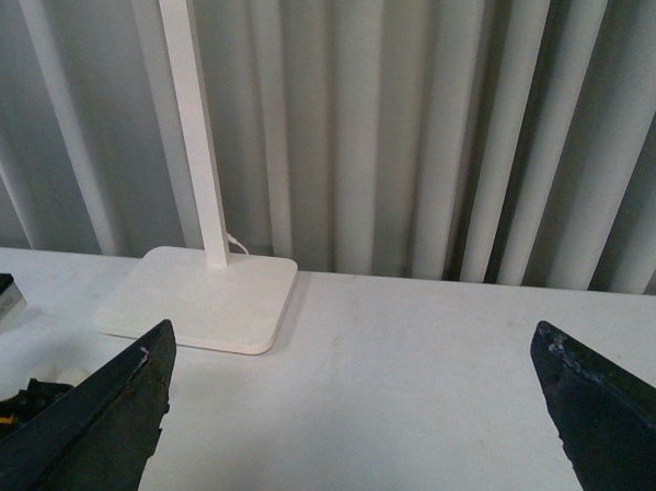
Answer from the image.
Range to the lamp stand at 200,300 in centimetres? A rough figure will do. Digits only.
52

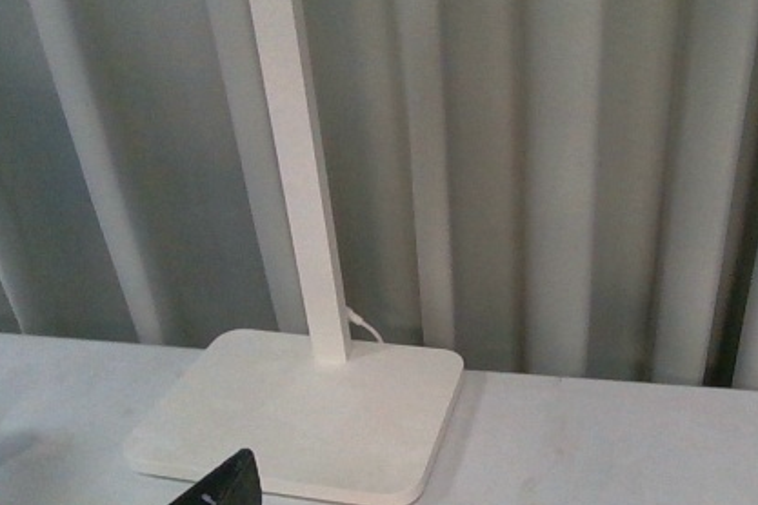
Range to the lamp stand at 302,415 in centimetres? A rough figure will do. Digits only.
52

